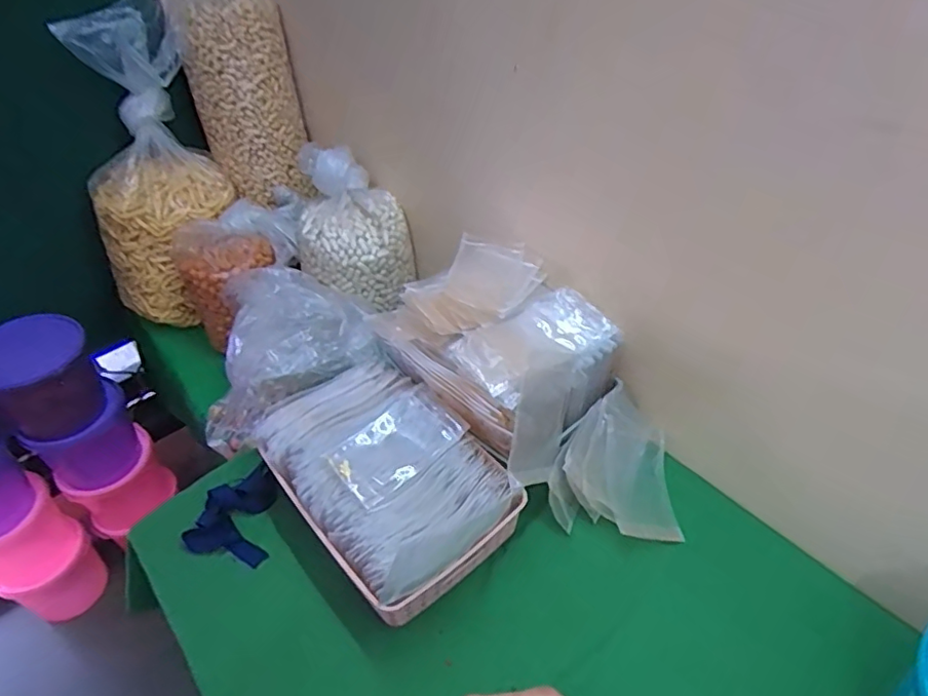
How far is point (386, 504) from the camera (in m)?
0.73
